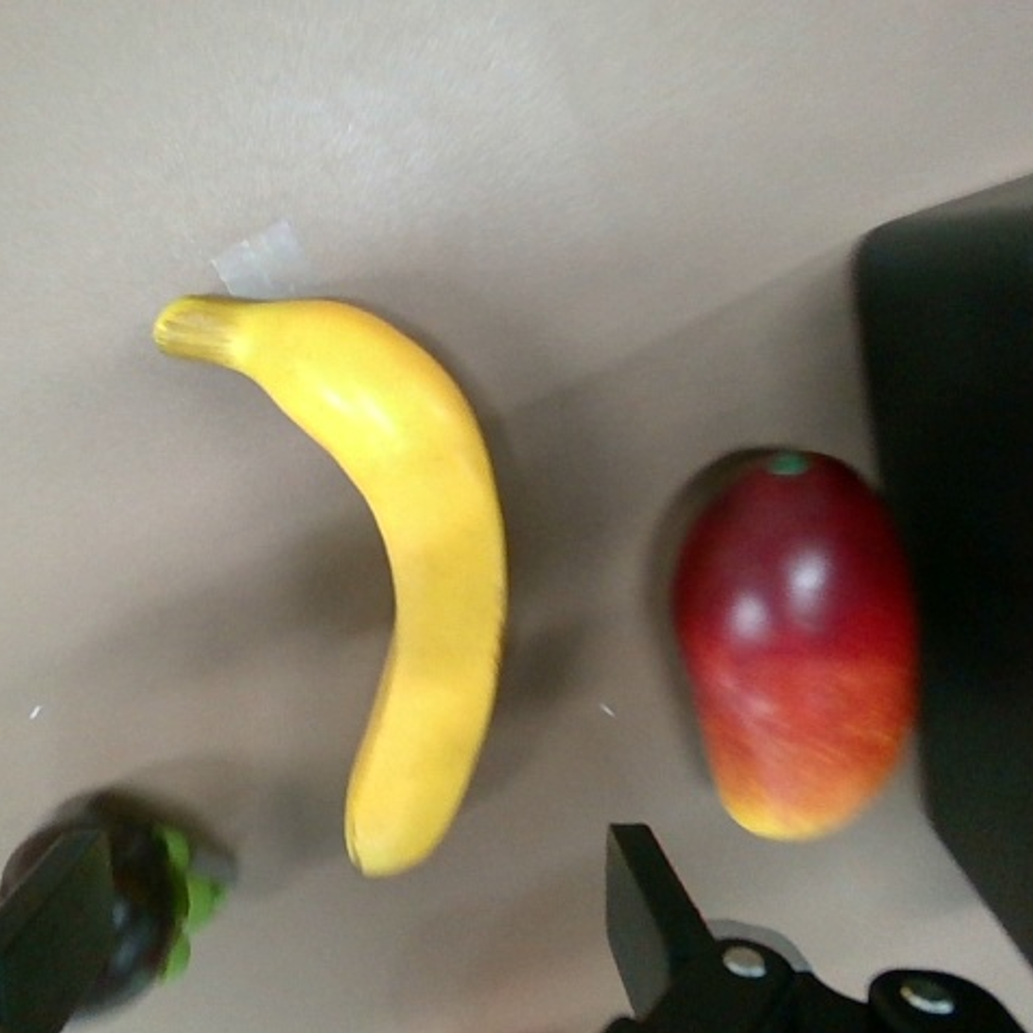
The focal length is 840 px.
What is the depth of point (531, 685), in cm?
28.0
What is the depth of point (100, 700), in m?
0.278
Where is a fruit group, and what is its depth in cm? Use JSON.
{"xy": [791, 574], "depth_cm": 21.4}
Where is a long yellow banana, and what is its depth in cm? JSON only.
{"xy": [358, 384], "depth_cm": 21.7}
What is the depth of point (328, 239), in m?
0.229
